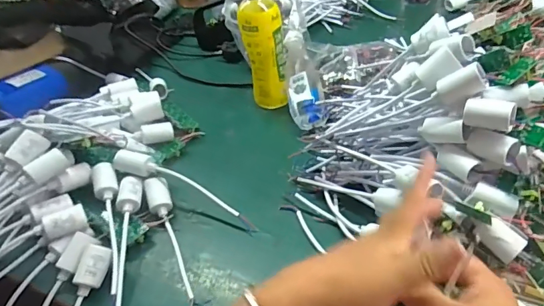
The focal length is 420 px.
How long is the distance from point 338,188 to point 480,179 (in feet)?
0.599

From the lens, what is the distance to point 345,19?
0.937 meters

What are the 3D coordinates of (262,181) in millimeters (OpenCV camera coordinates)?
(-11, 40, 606)

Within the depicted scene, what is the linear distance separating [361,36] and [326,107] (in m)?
0.329

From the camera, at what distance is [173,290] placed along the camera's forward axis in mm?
490

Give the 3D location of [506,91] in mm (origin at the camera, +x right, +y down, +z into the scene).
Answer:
(233, -61, 392)

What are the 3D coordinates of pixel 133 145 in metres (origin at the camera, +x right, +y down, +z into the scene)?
(-0.196, -0.011, 0.648)

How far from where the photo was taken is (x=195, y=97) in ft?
2.590

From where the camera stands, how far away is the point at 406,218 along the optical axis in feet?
0.986

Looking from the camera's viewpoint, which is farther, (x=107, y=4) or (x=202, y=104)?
(x=107, y=4)

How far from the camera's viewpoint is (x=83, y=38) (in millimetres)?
808

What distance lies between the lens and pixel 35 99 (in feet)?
2.499

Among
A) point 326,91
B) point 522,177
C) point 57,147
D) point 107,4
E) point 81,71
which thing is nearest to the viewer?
point 522,177

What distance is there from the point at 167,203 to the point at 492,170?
1.312 ft

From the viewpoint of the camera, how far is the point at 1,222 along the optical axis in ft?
1.911

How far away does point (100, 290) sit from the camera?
508 millimetres

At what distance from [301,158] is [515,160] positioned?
0.966ft

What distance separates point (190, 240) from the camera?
54.6cm

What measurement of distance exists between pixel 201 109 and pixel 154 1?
452 millimetres

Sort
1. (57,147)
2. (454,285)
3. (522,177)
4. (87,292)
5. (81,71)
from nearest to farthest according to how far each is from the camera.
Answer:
(454,285), (522,177), (87,292), (57,147), (81,71)

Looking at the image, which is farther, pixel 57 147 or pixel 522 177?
pixel 57 147

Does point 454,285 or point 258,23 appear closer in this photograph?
point 454,285
